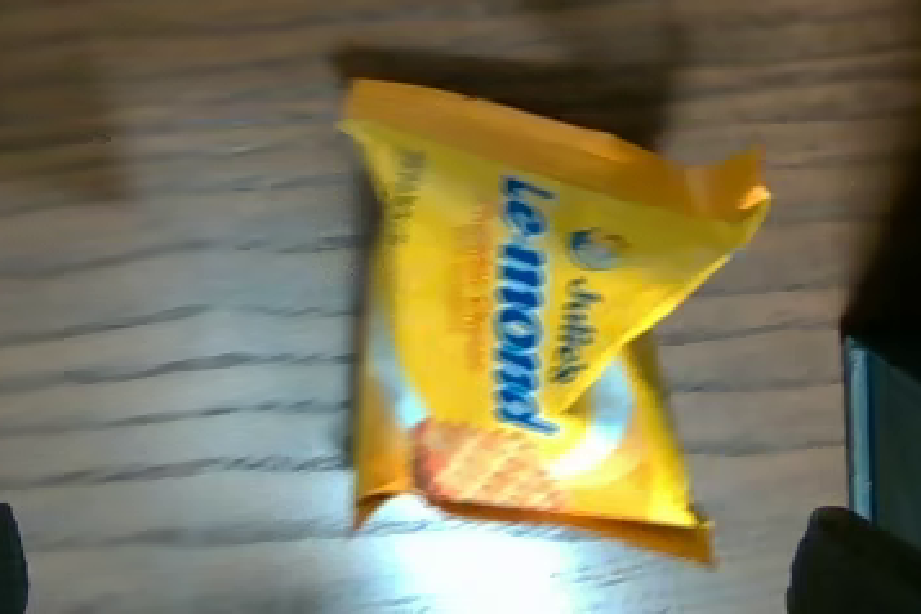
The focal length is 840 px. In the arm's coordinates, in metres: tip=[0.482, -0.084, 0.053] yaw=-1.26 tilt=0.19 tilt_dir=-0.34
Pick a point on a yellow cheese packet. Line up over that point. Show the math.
Yellow cheese packet: pixel (553, 238)
Going straight down, the gripper lands at: (364, 383)
Offset right in the image ≈ 0.027 m
Offset up in the image ≈ 0.026 m
Image right, in the arm's axes = (cos(yaw), sin(yaw)) = (cos(-1.26), sin(-1.26)) = (0.306, -0.952)
Image up, in the arm's axes = (-sin(yaw), cos(yaw)) = (0.952, 0.306)
Move = offset right × image right + offset up × image up = 0.027 × (0.306, -0.952) + 0.026 × (0.952, 0.306) = (0.033, -0.018) m
New position = tip + move = (0.482, -0.084) + (0.033, -0.018) = (0.515, -0.102) m
Length of the move = √(0.033² + (-0.018)²) = 0.038 m
Lined up before the move (within 0.02 m)? 0.038 ≥ 0.02, so no
